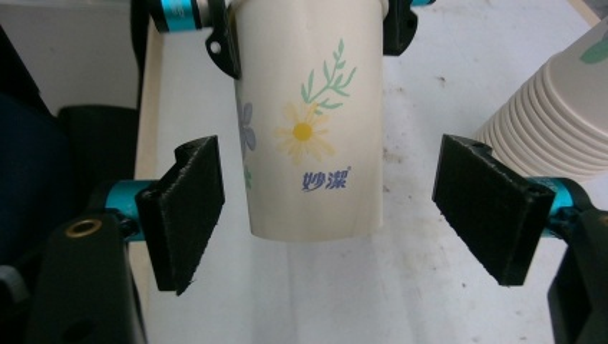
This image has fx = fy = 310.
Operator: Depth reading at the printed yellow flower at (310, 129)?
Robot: The depth is 0.092m.
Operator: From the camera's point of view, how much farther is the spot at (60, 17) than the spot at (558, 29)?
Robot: 0.737m more distance.
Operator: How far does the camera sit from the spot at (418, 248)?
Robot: The depth is 0.215m.
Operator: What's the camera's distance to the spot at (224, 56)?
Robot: That's 0.102m.
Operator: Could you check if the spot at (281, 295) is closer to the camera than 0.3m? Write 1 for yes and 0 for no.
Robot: 1
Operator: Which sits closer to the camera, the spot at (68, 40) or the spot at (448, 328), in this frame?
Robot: The spot at (448, 328) is closer.
